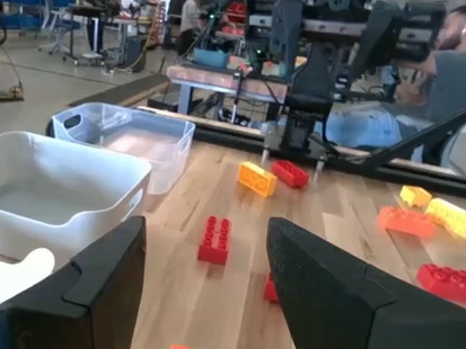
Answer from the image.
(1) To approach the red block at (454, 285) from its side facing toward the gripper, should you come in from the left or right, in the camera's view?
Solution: left
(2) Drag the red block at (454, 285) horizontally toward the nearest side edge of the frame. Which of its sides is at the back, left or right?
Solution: left
